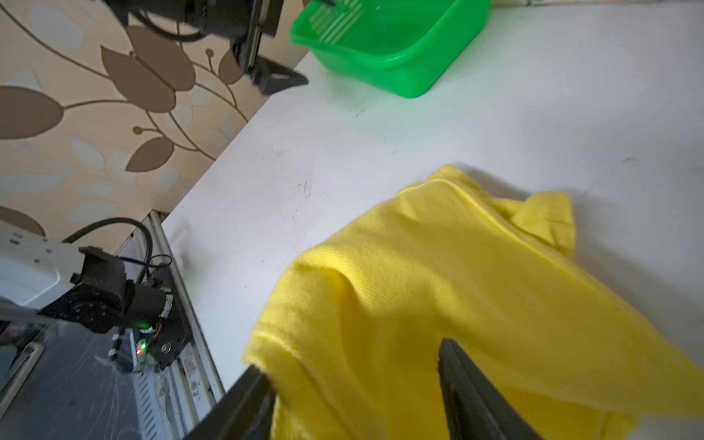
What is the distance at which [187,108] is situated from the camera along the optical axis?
605 mm

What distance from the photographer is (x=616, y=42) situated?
307mm

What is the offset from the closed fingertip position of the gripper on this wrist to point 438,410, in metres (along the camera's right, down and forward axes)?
(0.047, 0.058, 0.052)

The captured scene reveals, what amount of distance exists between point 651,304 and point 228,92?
819 mm

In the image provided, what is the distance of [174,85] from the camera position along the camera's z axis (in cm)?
57.0

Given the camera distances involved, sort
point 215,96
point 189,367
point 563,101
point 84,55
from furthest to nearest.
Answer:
point 215,96 → point 84,55 → point 189,367 → point 563,101

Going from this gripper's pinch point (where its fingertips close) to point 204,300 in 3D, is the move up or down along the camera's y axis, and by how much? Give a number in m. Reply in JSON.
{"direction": "down", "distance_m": 0.085}

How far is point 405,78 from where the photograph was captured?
0.376 m

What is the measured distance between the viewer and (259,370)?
75 mm

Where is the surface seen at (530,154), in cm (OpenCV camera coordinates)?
(19.8, -6.4, 28.9)

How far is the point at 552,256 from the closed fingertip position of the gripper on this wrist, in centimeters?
18.8

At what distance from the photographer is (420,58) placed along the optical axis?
34.9 cm

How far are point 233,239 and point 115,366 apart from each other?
282 mm

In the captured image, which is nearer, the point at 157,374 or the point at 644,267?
the point at 644,267

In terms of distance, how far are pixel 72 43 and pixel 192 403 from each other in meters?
0.621

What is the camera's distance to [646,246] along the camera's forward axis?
0.211 metres

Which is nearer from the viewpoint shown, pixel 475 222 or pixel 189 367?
pixel 475 222

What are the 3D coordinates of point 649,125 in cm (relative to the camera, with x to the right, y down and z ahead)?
(29.5, -8.5, 25.1)

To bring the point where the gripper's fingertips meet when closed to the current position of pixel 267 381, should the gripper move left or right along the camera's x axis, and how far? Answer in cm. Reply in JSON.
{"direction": "left", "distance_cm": 2.7}

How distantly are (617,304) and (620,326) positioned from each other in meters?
0.014

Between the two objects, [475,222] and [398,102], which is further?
[398,102]

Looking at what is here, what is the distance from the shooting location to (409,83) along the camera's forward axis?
1.258ft

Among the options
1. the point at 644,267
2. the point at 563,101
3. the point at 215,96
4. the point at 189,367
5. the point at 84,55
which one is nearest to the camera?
the point at 644,267

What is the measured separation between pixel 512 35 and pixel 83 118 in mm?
808

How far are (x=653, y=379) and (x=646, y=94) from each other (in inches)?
10.69

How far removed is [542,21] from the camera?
0.371m

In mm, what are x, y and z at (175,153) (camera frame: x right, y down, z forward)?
(-470, -143, 626)
